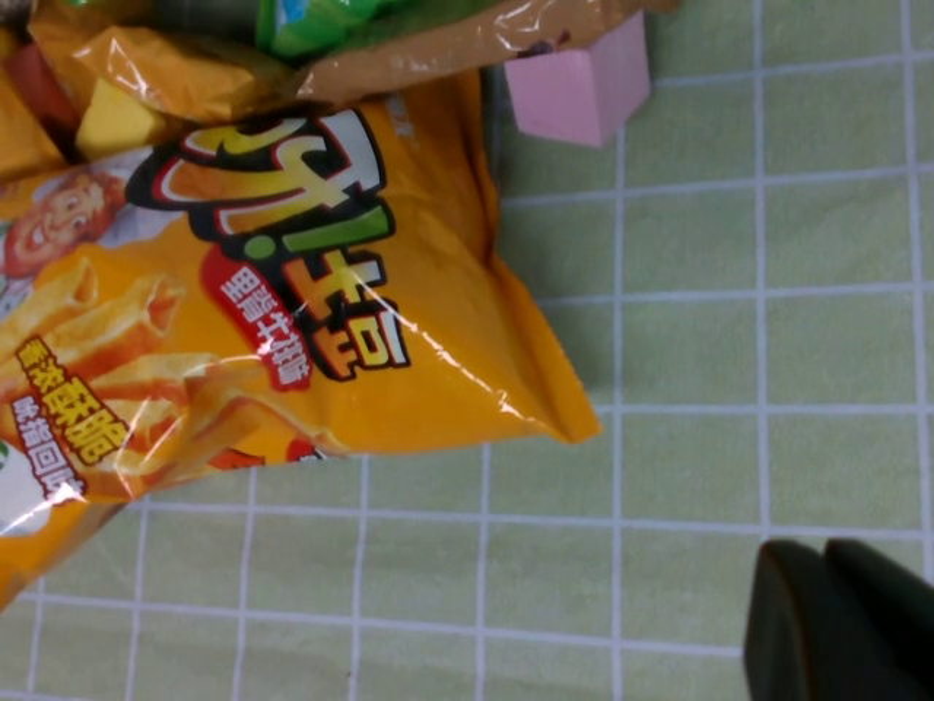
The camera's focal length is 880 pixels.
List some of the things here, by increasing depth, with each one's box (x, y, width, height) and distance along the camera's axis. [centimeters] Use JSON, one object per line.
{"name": "orange snack bag", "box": [0, 74, 598, 534], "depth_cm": 26.8}
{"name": "pink block", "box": [506, 12, 145, 134], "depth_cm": 29.6}
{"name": "brown plastic wrapper", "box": [29, 0, 651, 124], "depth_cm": 31.6}
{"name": "orange snack bag", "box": [29, 0, 264, 124], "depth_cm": 31.7}
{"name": "yellow block", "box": [76, 79, 92, 82], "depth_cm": 34.8}

